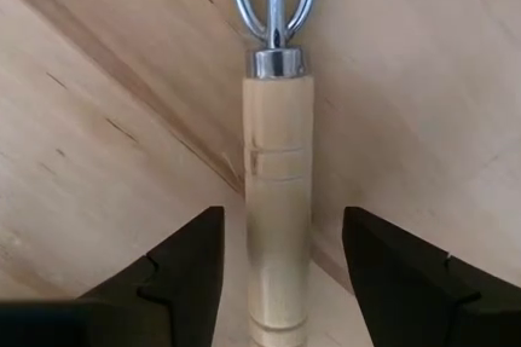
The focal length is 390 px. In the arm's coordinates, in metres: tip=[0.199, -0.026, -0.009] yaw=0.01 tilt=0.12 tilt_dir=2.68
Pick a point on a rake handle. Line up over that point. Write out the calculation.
Rake handle: pixel (275, 204)
Where the gripper would land: (287, 227)
Offset right in the image ≈ -0.003 m
Offset up in the image ≈ 0.011 m
Image right, in the arm's axes = (cos(yaw), sin(yaw)) = (cos(0.01), sin(0.01)) = (1.000, 0.010)
Image up, in the arm's axes = (-sin(yaw), cos(yaw)) = (-0.010, 1.000)
Move = offset right * image right + offset up * image up = -0.003 * (1.000, 0.010) + 0.011 * (-0.010, 1.000) = (-0.003, 0.011) m
Goal = tip + move = (0.199, -0.026) + (-0.003, 0.011) = (0.196, -0.015) m
Length of the move = sqrt((-0.003)^2 + 0.011^2) = 0.011 m
Lined up already (within 0.02 m)? 0.011 < 0.02, so yes
